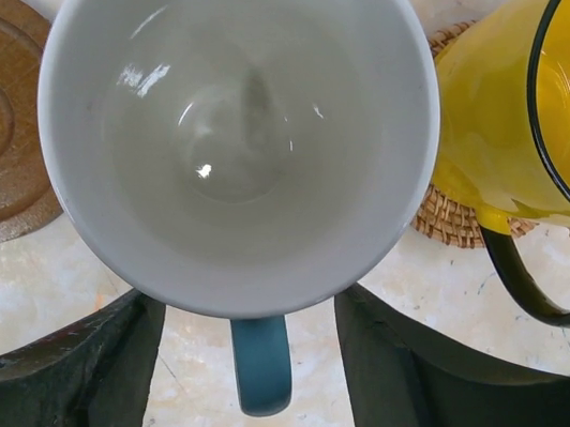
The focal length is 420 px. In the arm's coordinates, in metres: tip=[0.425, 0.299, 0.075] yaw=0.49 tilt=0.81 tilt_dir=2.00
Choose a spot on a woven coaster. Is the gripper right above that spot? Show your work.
Woven coaster: pixel (454, 222)
Going straight down, the gripper lands at: (250, 287)
Gap right in the image ~ 0.101 m
Gap up in the image ~ 0.022 m
Image right, in the arm's axes = (cos(yaw), sin(yaw)) = (cos(0.49), sin(0.49)) = (0.882, 0.471)
Image up, in the arm's axes = (-sin(yaw), cos(yaw)) = (-0.471, 0.882)
Move = gap right * image right + gap up * image up = 0.101 * (0.882, 0.471) + 0.022 * (-0.471, 0.882) = (0.079, 0.067) m
New position = tip + move = (0.425, 0.299) + (0.079, 0.067) = (0.504, 0.366) m
Distance to move = sqrt(0.079**2 + 0.067**2) = 0.104 m
Lined up (within 0.02 m)? 0.104 >= 0.02, so no
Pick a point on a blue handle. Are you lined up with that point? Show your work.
Blue handle: pixel (264, 361)
Going straight down, the gripper lands at: (250, 287)
Gap right in the image ~ 0.001 m
Gap up in the image ~ -0.007 m
Image right, in the arm's axes = (cos(yaw), sin(yaw)) = (cos(0.49), sin(0.49)) = (0.882, 0.471)
Image up, in the arm's axes = (-sin(yaw), cos(yaw)) = (-0.471, 0.882)
Move = gap right * image right + gap up * image up = 0.001 * (0.882, 0.471) + (-0.007) * (-0.471, 0.882) = (0.004, -0.006) m
New position = tip + move = (0.425, 0.299) + (0.004, -0.006) = (0.429, 0.293) m
Distance to move = sqrt(0.004**2 + (-0.006)**2) = 0.007 m
Lined up (within 0.02 m)? 0.007 < 0.02, so yes
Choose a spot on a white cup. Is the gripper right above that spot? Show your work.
White cup: pixel (240, 131)
Going straight down, the gripper lands at: (250, 287)
Gap right in the image ~ -0.005 m
Gap up in the image ~ 0.052 m
Image right, in the arm's axes = (cos(yaw), sin(yaw)) = (cos(0.49), sin(0.49)) = (0.882, 0.471)
Image up, in the arm's axes = (-sin(yaw), cos(yaw)) = (-0.471, 0.882)
Move = gap right * image right + gap up * image up = -0.005 * (0.882, 0.471) + 0.052 * (-0.471, 0.882) = (-0.029, 0.044) m
New position = tip + move = (0.425, 0.299) + (-0.029, 0.044) = (0.396, 0.343) m
Distance to move = sqrt((-0.029)**2 + 0.044**2) = 0.053 m
Lined up (within 0.02 m)? 0.053 >= 0.02, so no
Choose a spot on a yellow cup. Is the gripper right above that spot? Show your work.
Yellow cup: pixel (519, 109)
Going straight down, the gripper lands at: (250, 287)
Gap right in the image ~ 0.072 m
Gap up in the image ~ 0.056 m
Image right, in the arm's axes = (cos(yaw), sin(yaw)) = (cos(0.49), sin(0.49)) = (0.882, 0.471)
Image up, in the arm's axes = (-sin(yaw), cos(yaw)) = (-0.471, 0.882)
Move = gap right * image right + gap up * image up = 0.072 * (0.882, 0.471) + 0.056 * (-0.471, 0.882) = (0.037, 0.083) m
New position = tip + move = (0.425, 0.299) + (0.037, 0.083) = (0.462, 0.382) m
Distance to move = sqrt(0.037**2 + 0.083**2) = 0.091 m
Lined up (within 0.02 m)? 0.091 >= 0.02, so no
